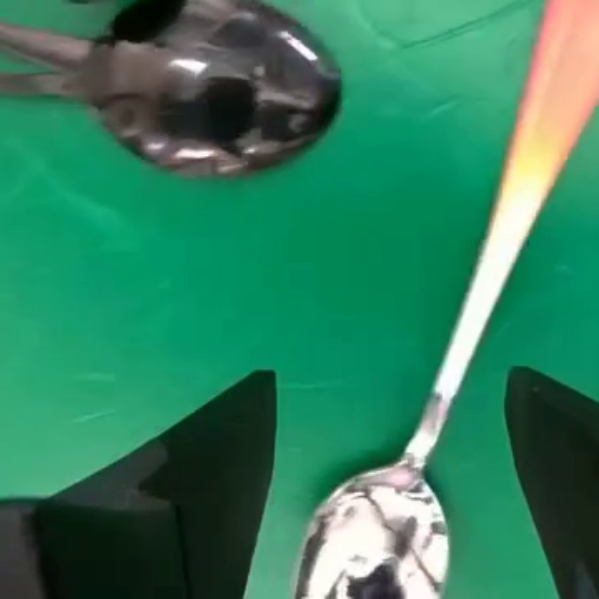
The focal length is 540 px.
Which direction, up or down in its own view, must the hand go to point right at the spoon handle at pixel [40, 47]? Up.
In the approach direction, what's the distance between the fingertips and the spoon handle at pixel [40, 47]? [millimeters] 46 mm.
Figure out whether the spoon handle at pixel [40, 47] lies left or right of the hand. Left.
